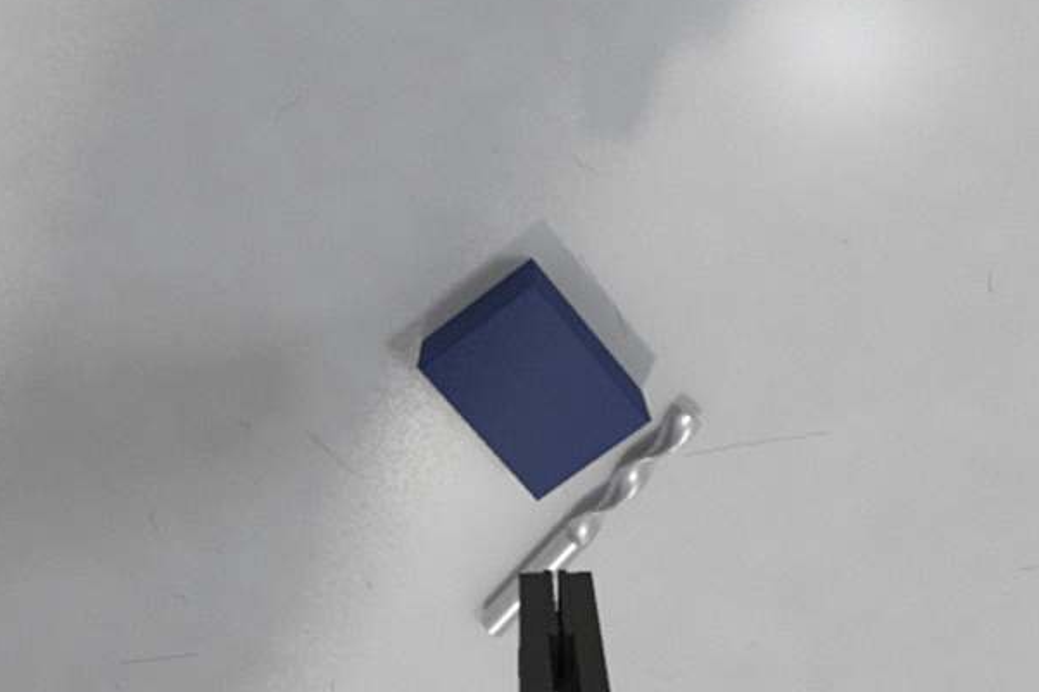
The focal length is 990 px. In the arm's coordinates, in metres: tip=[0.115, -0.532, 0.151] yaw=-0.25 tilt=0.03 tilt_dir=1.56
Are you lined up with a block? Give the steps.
Block: pixel (534, 380)
Where the gripper would land: (532, 374)
Error right in the image: about 0.000 m
Error up in the image: about -0.001 m
Image right, in the arm's axes = (cos(yaw), sin(yaw)) = (cos(-0.25), sin(-0.25)) = (0.969, -0.247)
Image up, in the arm's axes = (-sin(yaw), cos(yaw)) = (0.247, 0.969)
Move = error right * image right + error up * image up = 0.000 * (0.969, -0.247) + (-0.001) * (0.247, 0.969) = (0.000, -0.001) m
Goal = tip + move = (0.115, -0.532) + (0.000, -0.001) = (0.115, -0.533) m
Distance to move = sqrt(0.000^2 + (-0.001)^2) = 0.001 m
Lined up (within 0.02 m)? 0.001 < 0.02, so yes
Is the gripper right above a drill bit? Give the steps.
Drill bit: pixel (592, 520)
Where the gripper would land: (532, 374)
Error right in the image: about 0.018 m
Error up in the image: about -0.052 m
Image right, in the arm's axes = (cos(yaw), sin(yaw)) = (cos(-0.25), sin(-0.25)) = (0.969, -0.247)
Image up, in the arm's axes = (-sin(yaw), cos(yaw)) = (0.247, 0.969)
Move = error right * image right + error up * image up = 0.018 * (0.969, -0.247) + (-0.052) * (0.247, 0.969) = (0.005, -0.055) m
Goal = tip + move = (0.115, -0.532) + (0.005, -0.055) = (0.120, -0.587) m
Distance to move = sqrt(0.005^2 + (-0.055)^2) = 0.055 m
Lined up (within 0.02 m)? 0.055 >= 0.02, so no
